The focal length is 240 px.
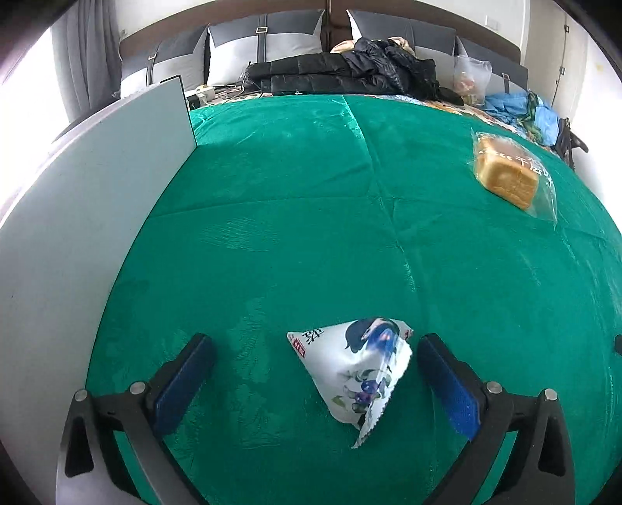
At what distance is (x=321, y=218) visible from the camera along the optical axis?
164 mm

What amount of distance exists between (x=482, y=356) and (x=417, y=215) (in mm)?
111

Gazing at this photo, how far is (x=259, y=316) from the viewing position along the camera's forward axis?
12.2 centimetres

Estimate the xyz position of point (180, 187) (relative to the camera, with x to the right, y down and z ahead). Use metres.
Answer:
(-0.128, -0.076, 0.196)

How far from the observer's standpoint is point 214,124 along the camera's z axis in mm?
294

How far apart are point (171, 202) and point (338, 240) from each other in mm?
151

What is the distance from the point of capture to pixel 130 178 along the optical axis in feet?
0.461

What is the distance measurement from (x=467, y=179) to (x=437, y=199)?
7.2cm

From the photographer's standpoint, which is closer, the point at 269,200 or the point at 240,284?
the point at 240,284

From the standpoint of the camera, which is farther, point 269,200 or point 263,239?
point 269,200

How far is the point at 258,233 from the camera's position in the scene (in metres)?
0.157

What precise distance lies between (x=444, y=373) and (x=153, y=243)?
0.200 m

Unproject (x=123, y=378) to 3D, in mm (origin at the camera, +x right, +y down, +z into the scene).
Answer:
(-111, 65, 95)

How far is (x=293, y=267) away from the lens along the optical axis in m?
0.140

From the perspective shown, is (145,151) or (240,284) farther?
(145,151)

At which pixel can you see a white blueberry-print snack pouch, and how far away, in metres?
(360, 373), 0.078 metres

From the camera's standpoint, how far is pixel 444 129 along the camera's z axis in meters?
0.291

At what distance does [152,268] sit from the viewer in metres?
0.140
